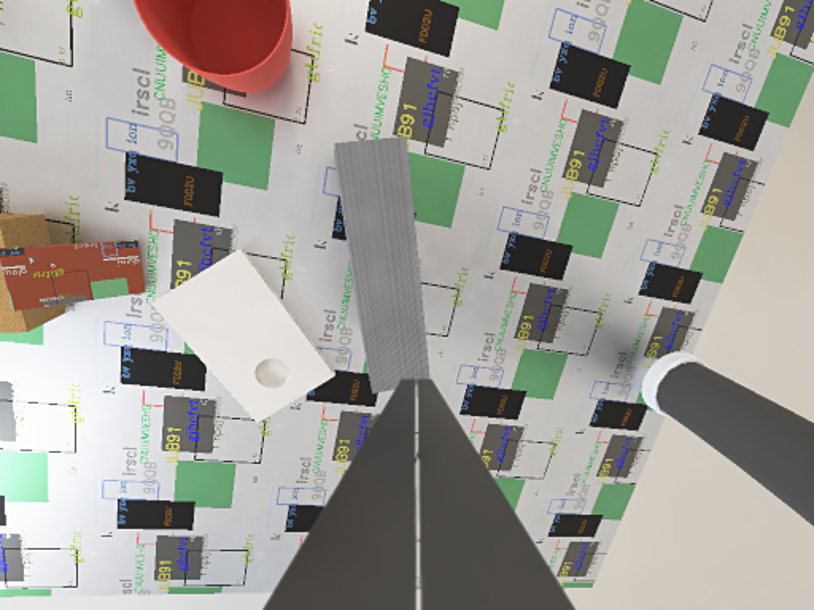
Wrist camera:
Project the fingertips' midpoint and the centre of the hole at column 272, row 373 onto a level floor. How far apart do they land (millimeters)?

159

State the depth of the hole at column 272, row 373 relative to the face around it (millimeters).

9

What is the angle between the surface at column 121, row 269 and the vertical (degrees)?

54

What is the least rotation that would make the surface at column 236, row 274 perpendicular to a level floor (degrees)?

90

